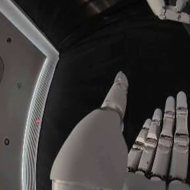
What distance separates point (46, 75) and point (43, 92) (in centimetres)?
23.9

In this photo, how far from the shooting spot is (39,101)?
4.123 feet

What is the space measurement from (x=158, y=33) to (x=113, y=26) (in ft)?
2.191

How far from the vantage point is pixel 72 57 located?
4.608 feet

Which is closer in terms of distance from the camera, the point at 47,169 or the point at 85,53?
the point at 47,169

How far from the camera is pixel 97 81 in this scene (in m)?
0.903

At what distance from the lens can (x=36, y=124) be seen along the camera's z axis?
44.05 inches

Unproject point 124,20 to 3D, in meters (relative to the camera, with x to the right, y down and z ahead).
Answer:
(0.369, -0.875, 1.143)

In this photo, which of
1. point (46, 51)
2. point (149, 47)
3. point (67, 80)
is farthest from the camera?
point (46, 51)

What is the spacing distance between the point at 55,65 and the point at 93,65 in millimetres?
896

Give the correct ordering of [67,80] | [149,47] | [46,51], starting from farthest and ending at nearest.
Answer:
[46,51] > [67,80] > [149,47]

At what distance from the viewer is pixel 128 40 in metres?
0.942

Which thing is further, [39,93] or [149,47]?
[39,93]

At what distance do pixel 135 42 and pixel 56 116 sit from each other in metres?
1.102

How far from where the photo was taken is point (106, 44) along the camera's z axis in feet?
3.578

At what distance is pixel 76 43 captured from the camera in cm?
155.5

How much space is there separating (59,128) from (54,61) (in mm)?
1058

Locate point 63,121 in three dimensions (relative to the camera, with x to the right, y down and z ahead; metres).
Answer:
(-0.341, 0.207, 0.947)

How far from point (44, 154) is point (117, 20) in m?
1.717

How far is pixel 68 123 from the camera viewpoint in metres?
0.891

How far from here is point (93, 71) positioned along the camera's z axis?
1000 mm

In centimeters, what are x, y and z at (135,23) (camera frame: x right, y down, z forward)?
(46.4, -76.6, 99.5)
